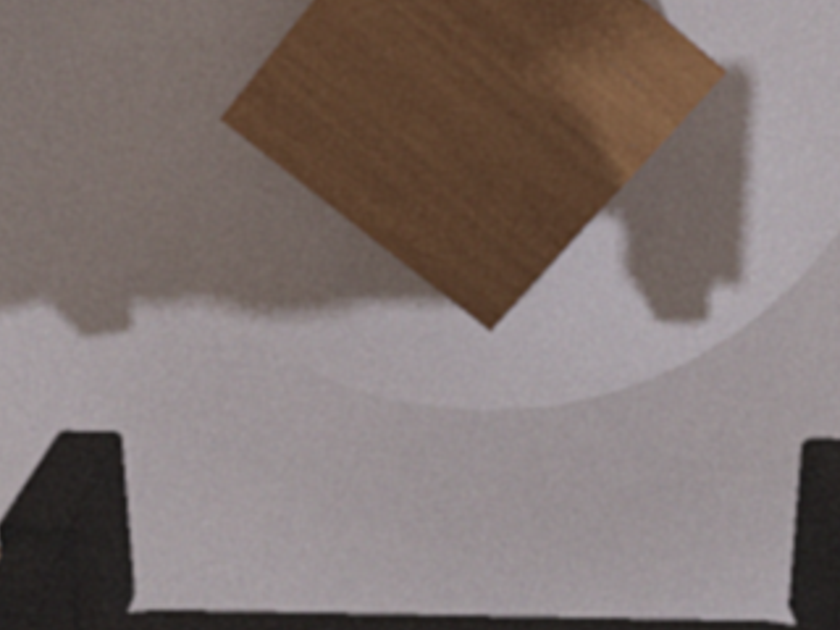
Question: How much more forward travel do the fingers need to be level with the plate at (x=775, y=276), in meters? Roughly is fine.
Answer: The plate at (x=775, y=276): 0.06 meters.

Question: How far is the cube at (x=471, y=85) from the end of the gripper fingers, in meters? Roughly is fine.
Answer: Approximately 0.06 meters.

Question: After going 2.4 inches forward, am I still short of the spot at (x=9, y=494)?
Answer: No

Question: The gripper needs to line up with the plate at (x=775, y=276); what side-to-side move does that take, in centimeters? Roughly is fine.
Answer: My estimate is 6 centimeters right.

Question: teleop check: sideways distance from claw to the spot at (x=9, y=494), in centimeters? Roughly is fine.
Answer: Estimate: 8 centimeters left.

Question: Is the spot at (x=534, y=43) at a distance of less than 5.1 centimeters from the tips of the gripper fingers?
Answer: No

